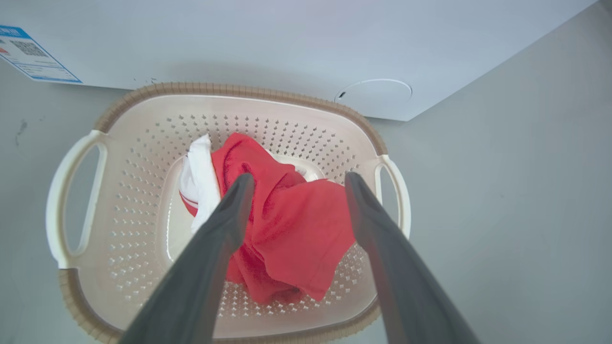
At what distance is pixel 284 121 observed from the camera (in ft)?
1.02

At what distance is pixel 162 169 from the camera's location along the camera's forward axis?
34.0 centimetres

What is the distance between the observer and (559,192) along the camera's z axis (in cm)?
54.1

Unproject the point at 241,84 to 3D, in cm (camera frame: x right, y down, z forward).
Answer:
(-9.3, -11.5, 33.8)

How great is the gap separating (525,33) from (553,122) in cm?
58.0

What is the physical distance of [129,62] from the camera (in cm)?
29.7

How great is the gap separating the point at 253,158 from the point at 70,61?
27.9cm

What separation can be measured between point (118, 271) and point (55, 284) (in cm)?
16.6

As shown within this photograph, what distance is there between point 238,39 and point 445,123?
0.47 metres

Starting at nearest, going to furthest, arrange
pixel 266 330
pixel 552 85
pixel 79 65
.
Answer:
pixel 266 330
pixel 79 65
pixel 552 85

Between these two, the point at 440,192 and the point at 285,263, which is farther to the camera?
the point at 440,192

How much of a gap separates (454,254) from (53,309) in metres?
0.64

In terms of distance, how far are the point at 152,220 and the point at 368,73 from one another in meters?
0.36

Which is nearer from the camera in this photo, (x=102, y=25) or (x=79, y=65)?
(x=102, y=25)

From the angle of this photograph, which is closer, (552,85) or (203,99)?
(203,99)

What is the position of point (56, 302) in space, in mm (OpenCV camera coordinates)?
(-339, 190, 294)

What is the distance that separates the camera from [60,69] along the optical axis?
0.31 metres

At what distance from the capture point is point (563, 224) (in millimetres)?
517

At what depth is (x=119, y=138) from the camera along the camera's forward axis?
0.25 meters

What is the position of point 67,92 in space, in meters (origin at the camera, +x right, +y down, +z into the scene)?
(-0.386, -0.115, 0.360)

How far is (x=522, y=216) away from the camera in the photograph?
0.50 meters

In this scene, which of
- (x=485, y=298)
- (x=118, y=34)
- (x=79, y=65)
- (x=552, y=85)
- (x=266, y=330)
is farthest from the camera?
(x=552, y=85)

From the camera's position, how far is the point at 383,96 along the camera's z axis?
364 mm
